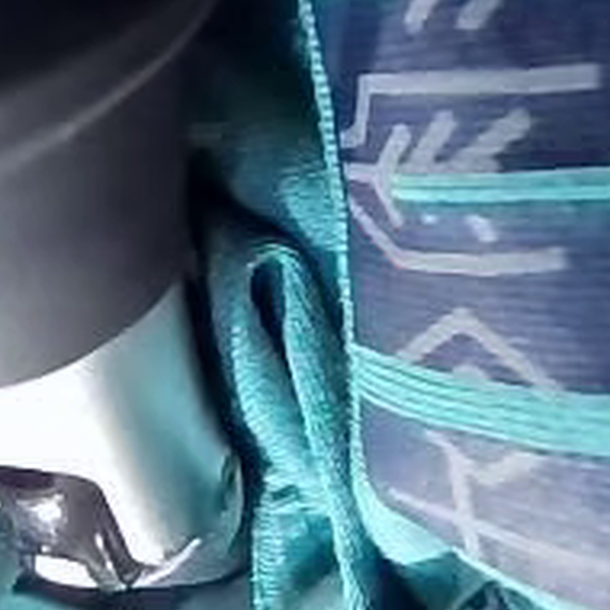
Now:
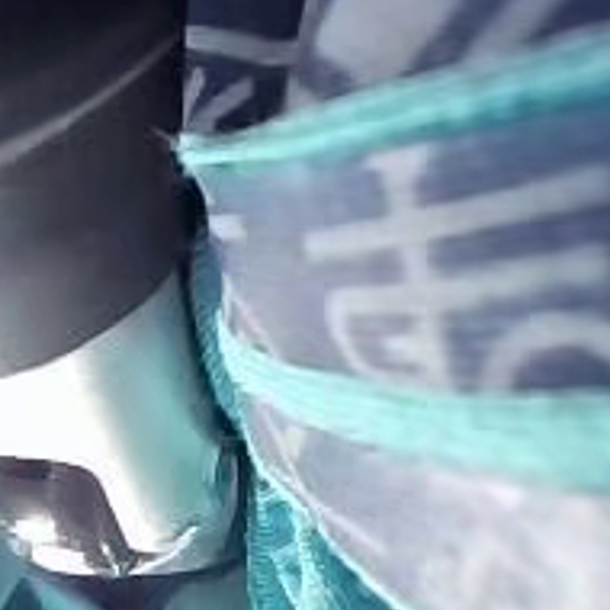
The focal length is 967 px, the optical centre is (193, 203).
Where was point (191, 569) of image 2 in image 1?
on the gripper
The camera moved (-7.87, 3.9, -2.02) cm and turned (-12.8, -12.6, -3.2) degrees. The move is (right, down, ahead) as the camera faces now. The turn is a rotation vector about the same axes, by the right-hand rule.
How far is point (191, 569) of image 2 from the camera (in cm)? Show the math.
Same point in image 1: it moves with the camera, so can't triangulate
Depth ≈ 9.2 cm
